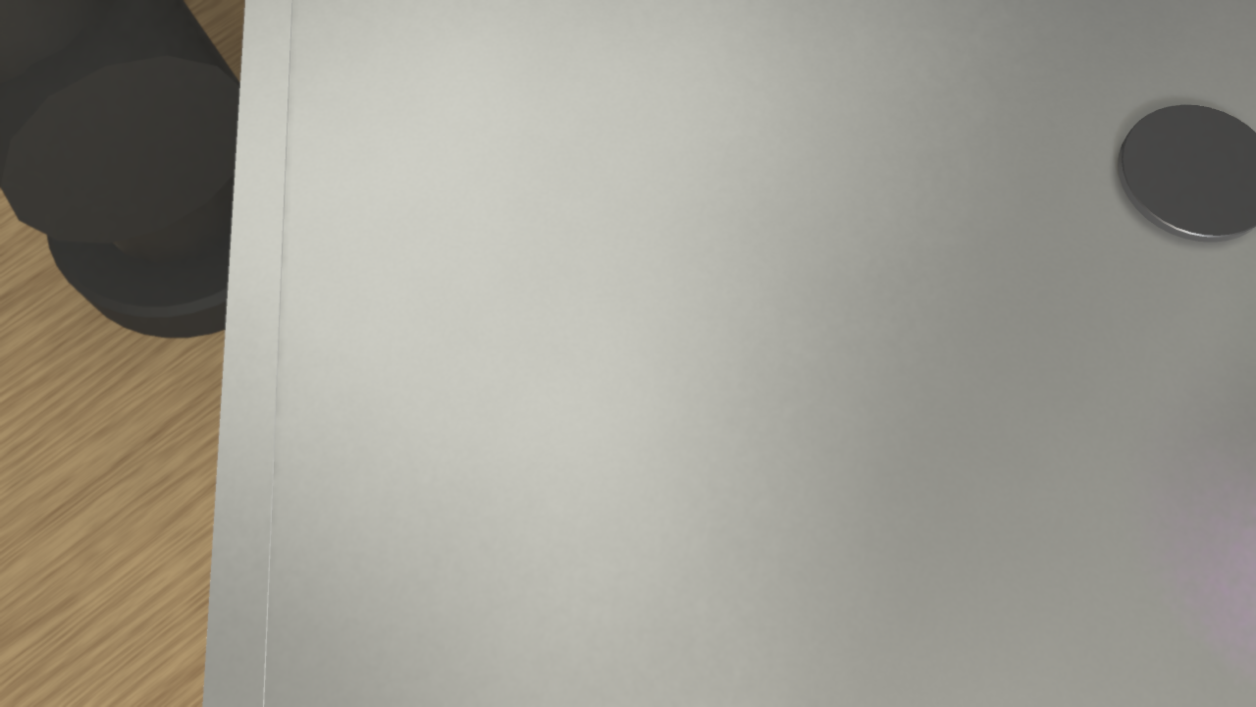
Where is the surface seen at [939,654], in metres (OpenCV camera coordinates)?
(0.043, 0.042, 0.157)

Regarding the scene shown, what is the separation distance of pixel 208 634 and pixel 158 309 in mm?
464

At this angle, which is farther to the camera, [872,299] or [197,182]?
[197,182]

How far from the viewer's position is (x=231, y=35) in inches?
27.19

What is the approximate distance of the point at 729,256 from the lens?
181mm

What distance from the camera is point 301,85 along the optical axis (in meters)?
0.196

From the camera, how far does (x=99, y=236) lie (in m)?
0.511

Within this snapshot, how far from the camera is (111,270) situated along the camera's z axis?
1.934ft

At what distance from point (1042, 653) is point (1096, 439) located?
33mm

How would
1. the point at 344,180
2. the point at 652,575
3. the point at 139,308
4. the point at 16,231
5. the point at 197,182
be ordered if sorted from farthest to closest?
the point at 16,231 → the point at 139,308 → the point at 197,182 → the point at 344,180 → the point at 652,575

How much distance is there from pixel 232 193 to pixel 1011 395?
495 millimetres

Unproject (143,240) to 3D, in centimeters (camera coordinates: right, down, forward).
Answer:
(-24.3, -5.7, 56.8)

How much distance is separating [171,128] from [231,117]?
0.089 ft

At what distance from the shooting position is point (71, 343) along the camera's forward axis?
61.2 centimetres

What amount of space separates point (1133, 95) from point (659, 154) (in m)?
0.081

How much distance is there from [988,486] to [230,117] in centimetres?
42.5

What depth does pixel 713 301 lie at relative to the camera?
178 millimetres

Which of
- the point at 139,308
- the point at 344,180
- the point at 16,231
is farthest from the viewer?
the point at 16,231

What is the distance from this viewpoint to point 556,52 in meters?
0.197

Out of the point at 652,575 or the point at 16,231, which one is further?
the point at 16,231

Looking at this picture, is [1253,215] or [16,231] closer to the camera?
[1253,215]

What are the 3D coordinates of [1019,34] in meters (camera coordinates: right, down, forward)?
(0.068, -0.055, 0.197)

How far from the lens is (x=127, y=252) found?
1.934 feet
